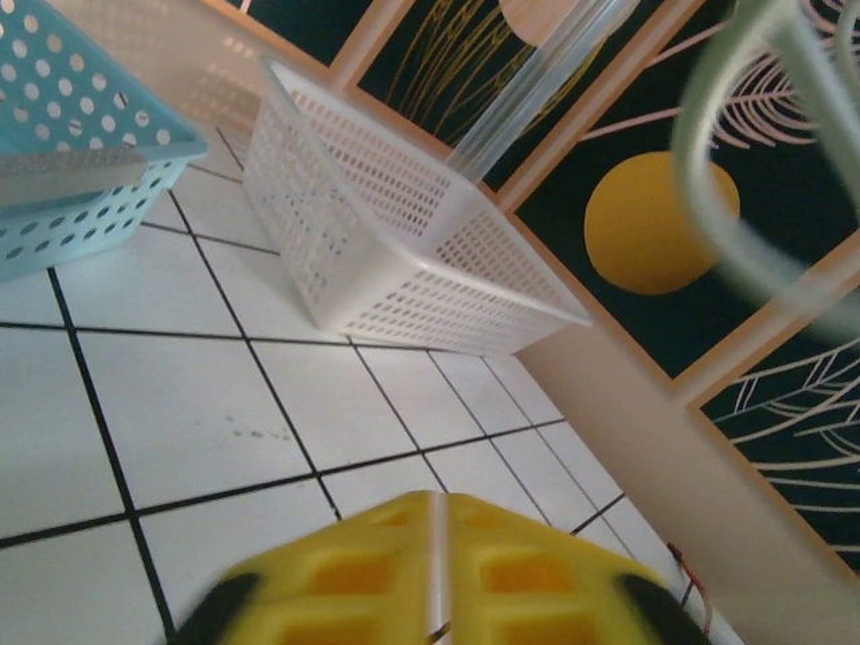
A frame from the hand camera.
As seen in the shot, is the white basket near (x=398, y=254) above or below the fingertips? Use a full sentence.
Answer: In the shot, the white basket near (x=398, y=254) is above the fingertips.
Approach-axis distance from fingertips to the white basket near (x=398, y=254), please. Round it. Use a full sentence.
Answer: Looking down the gripper's axis, the fingertips are behind the white basket near (x=398, y=254) by 24cm.
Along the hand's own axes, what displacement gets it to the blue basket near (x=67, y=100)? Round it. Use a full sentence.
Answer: Using the gripper's own axes, the move from the fingertips to the blue basket near (x=67, y=100) is 21cm left, 5cm up and 25cm forward.
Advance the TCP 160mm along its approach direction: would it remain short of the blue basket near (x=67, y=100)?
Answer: Yep
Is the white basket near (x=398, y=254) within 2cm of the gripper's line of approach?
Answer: Nope
